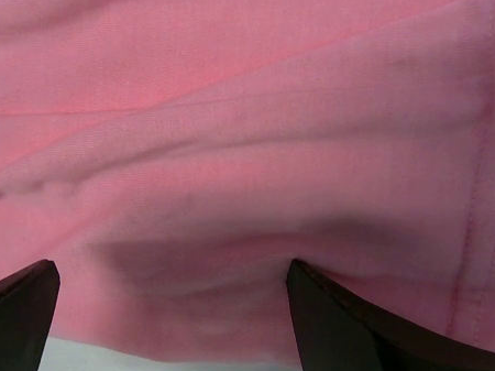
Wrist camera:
The depth at the pink cloth at <190, 85> is 13.9 cm.
The side-to-side move that centers the gripper on the pink cloth at <190, 85> is 0.6 cm right.
